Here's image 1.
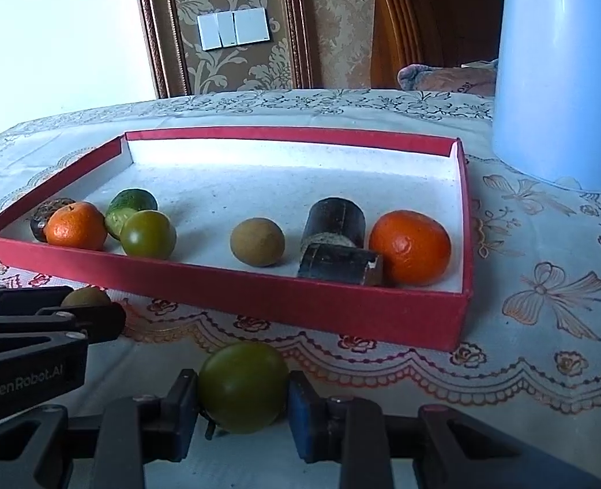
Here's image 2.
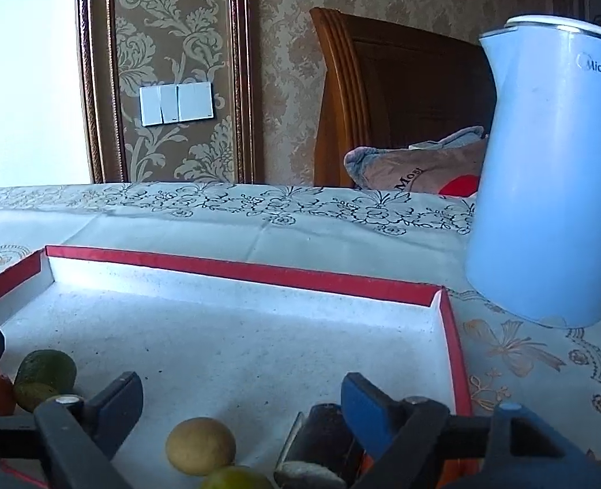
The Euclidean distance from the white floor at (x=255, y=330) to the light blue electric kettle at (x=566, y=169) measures 0.25m.
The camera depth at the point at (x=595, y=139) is 0.25m.
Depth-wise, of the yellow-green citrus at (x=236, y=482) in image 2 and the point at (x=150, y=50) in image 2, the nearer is the yellow-green citrus at (x=236, y=482) in image 2.
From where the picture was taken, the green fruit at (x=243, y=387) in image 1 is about 0.12m away.
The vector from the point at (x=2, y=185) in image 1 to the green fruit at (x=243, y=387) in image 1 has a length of 0.47m.
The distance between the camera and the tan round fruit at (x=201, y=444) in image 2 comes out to 0.16m.
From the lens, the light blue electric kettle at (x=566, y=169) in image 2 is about 0.27m away.
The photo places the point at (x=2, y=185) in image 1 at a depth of 0.43m.
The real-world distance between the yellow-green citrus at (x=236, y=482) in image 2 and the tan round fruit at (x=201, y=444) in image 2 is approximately 0.03m.
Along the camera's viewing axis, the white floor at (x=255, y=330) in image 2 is 0.28m out.
